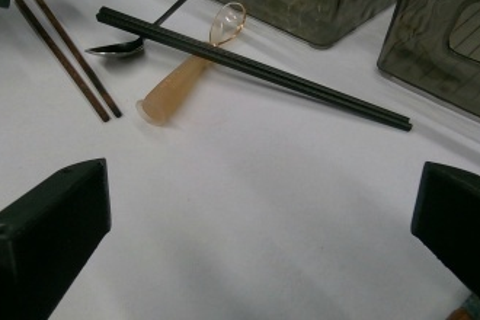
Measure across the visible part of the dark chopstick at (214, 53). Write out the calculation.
Physical size: about 23.2 cm
Endpoints: (99, 12), (411, 125)
Apparent size = sqrt((411 - 99)^2 + (125 - 12)^2) = 332 px
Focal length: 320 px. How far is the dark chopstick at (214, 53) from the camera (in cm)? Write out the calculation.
Depth = focal length * physical size / apparent size = 320 * 23.2 / 332 = 22.4 cm
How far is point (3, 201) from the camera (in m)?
0.174
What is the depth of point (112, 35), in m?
0.278
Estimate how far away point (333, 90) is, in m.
0.196
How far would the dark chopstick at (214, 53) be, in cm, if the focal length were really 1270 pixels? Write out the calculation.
Depth = focal length * physical size / apparent size = 1270 * 23.2 / 332 = 88.7 cm
